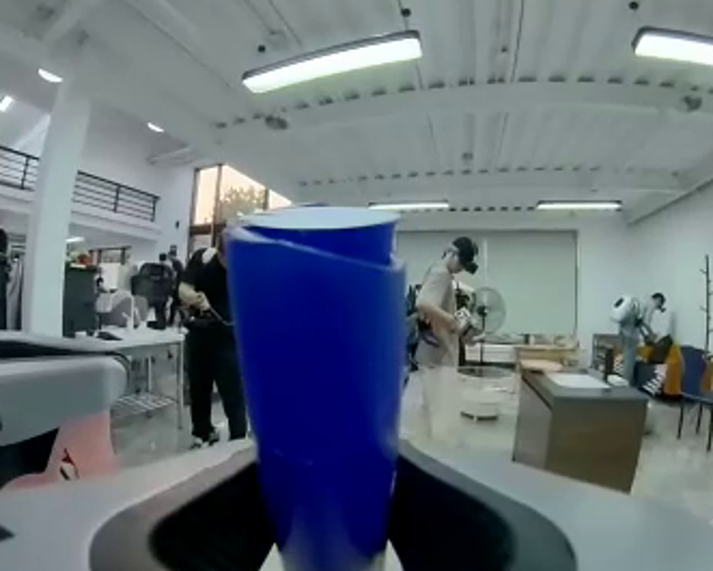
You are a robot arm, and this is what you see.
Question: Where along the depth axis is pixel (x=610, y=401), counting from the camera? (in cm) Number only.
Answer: 122.3

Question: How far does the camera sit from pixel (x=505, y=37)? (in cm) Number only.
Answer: 176.4

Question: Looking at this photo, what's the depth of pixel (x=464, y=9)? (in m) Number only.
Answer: 1.585

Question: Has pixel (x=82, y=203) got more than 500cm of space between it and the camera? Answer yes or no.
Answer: yes

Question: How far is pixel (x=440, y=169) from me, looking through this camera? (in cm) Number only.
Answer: 412.8

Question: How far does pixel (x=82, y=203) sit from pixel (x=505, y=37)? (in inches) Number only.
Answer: 344.0

